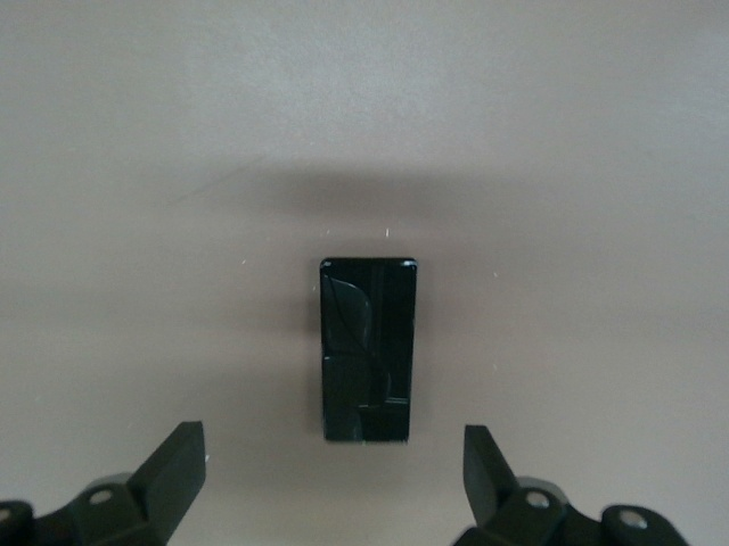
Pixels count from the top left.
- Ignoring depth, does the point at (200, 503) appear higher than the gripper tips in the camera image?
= no
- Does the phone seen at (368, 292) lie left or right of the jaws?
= right
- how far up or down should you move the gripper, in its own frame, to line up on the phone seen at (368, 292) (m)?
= up: 0.027
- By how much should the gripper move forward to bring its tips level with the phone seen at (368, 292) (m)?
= 0.170
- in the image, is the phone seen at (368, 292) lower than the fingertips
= no
